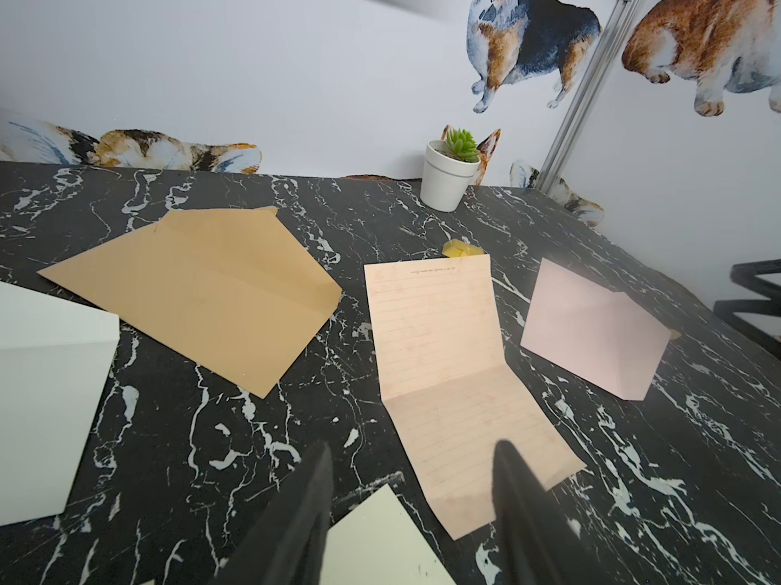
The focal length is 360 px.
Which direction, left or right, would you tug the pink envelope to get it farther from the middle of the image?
right
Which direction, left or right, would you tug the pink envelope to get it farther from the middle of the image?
right
